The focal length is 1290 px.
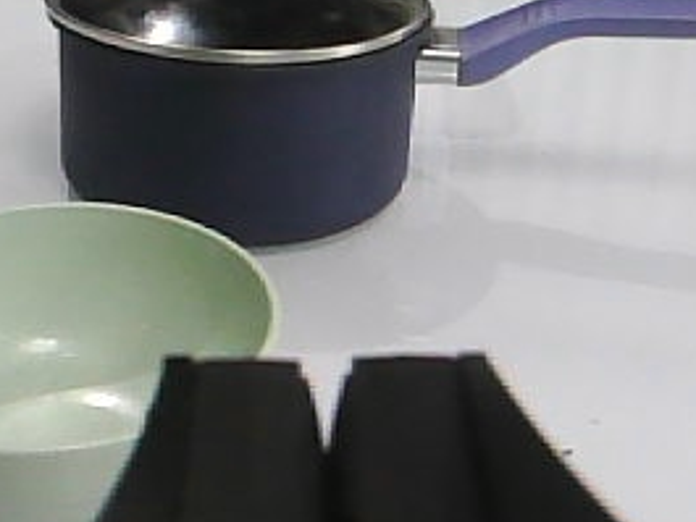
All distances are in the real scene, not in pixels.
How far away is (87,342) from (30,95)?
251mm

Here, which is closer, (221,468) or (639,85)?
(221,468)

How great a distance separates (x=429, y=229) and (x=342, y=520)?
48.0cm

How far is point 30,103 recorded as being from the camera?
662 mm

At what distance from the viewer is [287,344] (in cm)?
48.7

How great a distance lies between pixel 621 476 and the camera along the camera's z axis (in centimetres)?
43.6

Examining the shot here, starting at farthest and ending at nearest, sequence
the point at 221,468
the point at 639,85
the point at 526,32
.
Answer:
the point at 639,85
the point at 526,32
the point at 221,468

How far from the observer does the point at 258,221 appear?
0.532 meters

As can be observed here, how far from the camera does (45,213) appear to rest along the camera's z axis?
0.449 m

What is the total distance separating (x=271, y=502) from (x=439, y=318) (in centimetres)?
42.0

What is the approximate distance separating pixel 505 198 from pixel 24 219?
0.247 m

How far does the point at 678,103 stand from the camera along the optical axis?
2.392ft

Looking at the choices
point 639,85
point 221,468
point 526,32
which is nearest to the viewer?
point 221,468

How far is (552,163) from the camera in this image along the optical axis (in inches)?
25.41

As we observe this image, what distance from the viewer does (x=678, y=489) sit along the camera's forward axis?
43.2 centimetres

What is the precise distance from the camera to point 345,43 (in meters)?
0.536

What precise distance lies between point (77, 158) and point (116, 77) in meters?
0.055

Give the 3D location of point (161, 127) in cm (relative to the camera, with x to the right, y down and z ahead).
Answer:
(-7.4, -5.3, 50.9)

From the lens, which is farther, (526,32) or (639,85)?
(639,85)

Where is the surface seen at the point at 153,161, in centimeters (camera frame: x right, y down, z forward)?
(-7.9, -4.0, 51.9)

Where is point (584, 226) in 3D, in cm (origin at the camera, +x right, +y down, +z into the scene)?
(10.6, -1.6, 58.8)

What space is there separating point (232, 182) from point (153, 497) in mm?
430
